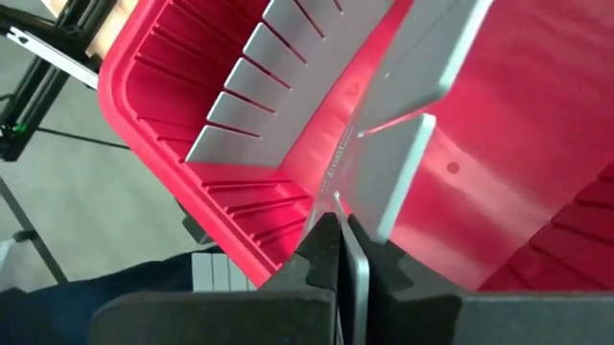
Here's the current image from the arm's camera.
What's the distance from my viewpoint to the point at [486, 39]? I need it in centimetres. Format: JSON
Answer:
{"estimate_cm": 34.7}
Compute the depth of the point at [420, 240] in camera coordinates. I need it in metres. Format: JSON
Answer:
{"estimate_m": 0.369}
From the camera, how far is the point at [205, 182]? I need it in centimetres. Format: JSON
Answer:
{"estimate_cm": 24.9}
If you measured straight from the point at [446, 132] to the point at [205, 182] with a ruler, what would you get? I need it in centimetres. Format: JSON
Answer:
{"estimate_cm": 27.4}
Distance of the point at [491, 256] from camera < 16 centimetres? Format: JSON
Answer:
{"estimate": false}
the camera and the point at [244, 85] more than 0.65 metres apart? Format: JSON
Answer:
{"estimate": false}
